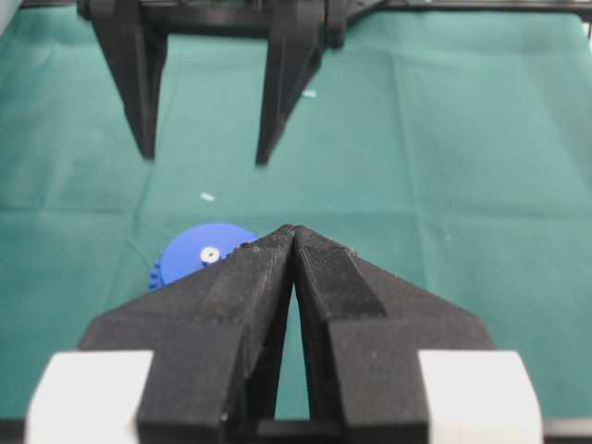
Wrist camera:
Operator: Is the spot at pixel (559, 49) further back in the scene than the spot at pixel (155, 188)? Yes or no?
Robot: yes
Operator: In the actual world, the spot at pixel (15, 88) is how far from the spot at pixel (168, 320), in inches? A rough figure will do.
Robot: ~24 inches
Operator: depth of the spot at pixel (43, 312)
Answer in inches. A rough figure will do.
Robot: ~16 inches
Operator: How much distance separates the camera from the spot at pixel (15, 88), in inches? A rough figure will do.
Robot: ~23 inches
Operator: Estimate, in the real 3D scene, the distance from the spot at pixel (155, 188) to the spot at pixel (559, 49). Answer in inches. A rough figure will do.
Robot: ~18 inches
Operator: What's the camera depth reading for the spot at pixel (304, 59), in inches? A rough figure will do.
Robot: ~11 inches
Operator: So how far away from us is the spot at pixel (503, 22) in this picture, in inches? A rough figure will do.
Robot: ~26 inches
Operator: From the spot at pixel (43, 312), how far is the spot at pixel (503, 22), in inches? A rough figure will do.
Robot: ~22 inches
